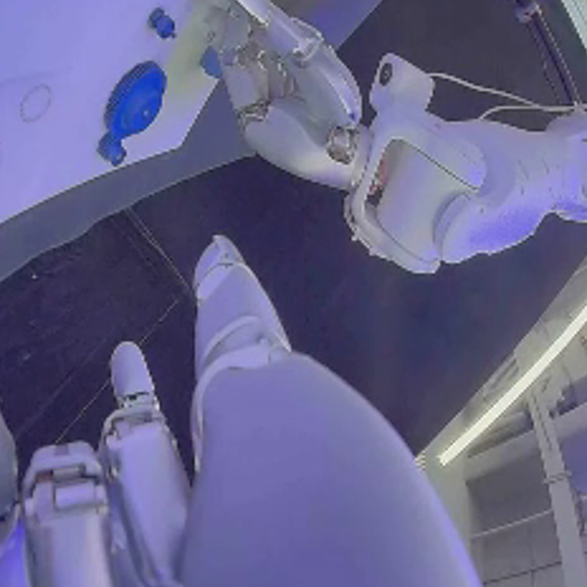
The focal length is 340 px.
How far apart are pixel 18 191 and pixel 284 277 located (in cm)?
90.1

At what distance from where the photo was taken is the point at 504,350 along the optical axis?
1.174 m

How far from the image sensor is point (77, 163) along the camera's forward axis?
0.260 meters

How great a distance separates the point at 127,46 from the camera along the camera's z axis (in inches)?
8.68

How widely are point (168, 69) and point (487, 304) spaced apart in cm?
118.6

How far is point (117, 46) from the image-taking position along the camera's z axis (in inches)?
8.26

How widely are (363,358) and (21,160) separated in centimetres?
107.2

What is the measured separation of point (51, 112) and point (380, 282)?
102.0 cm

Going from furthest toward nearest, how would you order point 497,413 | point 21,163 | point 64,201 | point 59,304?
1. point 497,413
2. point 59,304
3. point 64,201
4. point 21,163

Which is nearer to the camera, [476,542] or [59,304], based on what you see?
[59,304]

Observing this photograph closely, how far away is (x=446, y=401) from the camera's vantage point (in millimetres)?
1186

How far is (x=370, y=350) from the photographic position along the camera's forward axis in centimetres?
114.0

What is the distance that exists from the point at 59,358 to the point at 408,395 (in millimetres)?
1106

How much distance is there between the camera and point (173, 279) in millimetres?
1044

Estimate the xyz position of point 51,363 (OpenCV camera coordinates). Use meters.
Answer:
(-0.574, 0.106, 0.673)

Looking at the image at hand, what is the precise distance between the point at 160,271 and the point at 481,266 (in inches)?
42.04

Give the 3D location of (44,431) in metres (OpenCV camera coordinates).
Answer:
(-0.560, 0.223, 0.601)

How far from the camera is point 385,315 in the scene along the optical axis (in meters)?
1.126

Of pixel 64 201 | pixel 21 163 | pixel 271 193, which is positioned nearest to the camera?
pixel 21 163

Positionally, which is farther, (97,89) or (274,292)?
(274,292)

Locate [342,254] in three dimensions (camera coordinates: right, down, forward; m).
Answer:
(0.155, -0.101, 1.089)

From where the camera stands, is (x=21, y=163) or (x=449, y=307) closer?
(x=21, y=163)

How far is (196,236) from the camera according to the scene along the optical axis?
1054 millimetres
